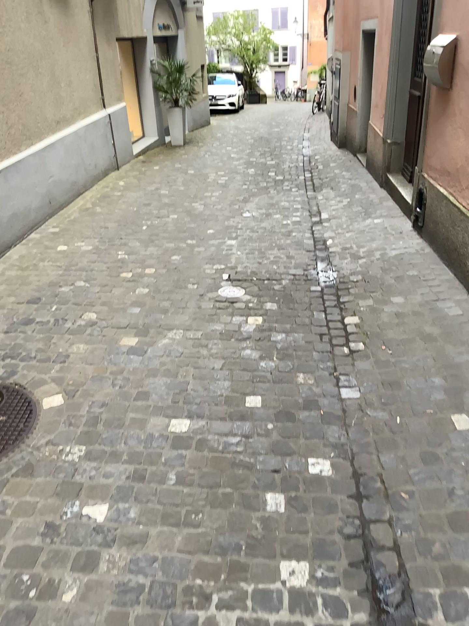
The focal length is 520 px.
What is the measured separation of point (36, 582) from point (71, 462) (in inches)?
21.3

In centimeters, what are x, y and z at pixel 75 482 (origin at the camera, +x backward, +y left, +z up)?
(-201, 61, -68)

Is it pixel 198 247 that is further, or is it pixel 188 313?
pixel 198 247

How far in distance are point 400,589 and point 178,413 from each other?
117 centimetres

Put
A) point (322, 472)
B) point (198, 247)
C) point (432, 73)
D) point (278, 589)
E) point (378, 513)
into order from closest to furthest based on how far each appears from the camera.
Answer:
point (278, 589) < point (378, 513) < point (322, 472) < point (432, 73) < point (198, 247)

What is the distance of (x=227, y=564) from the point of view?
1677mm

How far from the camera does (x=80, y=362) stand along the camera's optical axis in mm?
2807

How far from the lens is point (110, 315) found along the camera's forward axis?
3.29 meters

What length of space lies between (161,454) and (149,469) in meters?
0.09

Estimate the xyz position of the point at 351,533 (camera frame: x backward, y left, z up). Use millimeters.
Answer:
(-1785, -407, -780)

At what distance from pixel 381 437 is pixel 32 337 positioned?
2041 mm

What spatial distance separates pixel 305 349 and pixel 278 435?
0.75 m

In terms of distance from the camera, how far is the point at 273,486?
1970 millimetres

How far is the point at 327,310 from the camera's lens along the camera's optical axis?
3270mm

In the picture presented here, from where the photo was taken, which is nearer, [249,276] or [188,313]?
[188,313]

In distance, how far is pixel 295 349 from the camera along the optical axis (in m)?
2.88

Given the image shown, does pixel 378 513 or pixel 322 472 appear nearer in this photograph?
pixel 378 513

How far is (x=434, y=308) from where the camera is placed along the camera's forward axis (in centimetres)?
316

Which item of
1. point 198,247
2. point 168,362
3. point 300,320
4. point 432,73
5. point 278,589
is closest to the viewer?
point 278,589

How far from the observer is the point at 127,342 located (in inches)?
117

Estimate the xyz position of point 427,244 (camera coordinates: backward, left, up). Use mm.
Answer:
(-4070, -1522, 483)

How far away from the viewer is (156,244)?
4398 mm

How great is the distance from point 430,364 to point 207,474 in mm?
1305
